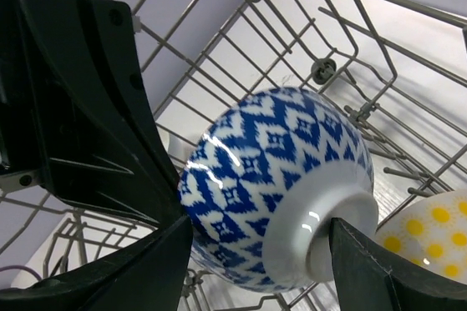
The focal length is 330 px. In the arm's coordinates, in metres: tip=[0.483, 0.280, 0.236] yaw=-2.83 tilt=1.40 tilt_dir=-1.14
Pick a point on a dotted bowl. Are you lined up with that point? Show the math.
Dotted bowl: at (456, 234)
Going straight down, the gripper lands at: (259, 223)
Gap right in the picture: about 0.070 m
Gap up in the picture: about 0.006 m (measured parallel to the ground, though from here the point appears below the landing spot)
Picture right, in the arm's axes = (cos(yaw), sin(yaw)) = (cos(-2.83), sin(-2.83)) = (-0.952, -0.307)
Picture up, in the arm's axes = (-sin(yaw), cos(yaw)) = (0.307, -0.952)
Move = gap right * picture right + gap up * picture up = 0.070 * (-0.952, -0.307) + 0.006 * (0.307, -0.952) = (-0.065, -0.027) m
New position = tip + move = (0.483, 0.280) + (-0.065, -0.027) = (0.418, 0.253) m
Length of the move = sqrt((-0.065)^2 + (-0.027)^2) = 0.070 m
Lined up (within 0.02 m)? 0.070 >= 0.02, so no
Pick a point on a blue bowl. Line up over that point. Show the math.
Blue bowl: at (264, 151)
Going straight down, the gripper lands at: (259, 223)
Gap right in the picture: about 0.019 m
Gap up in the picture: about 0.020 m
Picture right, in the arm's axes = (cos(yaw), sin(yaw)) = (cos(-2.83), sin(-2.83)) = (-0.952, -0.307)
Picture up, in the arm's axes = (-sin(yaw), cos(yaw)) = (0.307, -0.952)
Move = gap right * picture right + gap up * picture up = 0.019 * (-0.952, -0.307) + 0.020 * (0.307, -0.952) = (-0.012, -0.025) m
New position = tip + move = (0.483, 0.280) + (-0.012, -0.025) = (0.471, 0.255) m
Length of the move = sqrt((-0.012)^2 + (-0.025)^2) = 0.028 m
Already lined up (within 0.02 m)? 0.028 >= 0.02, so no
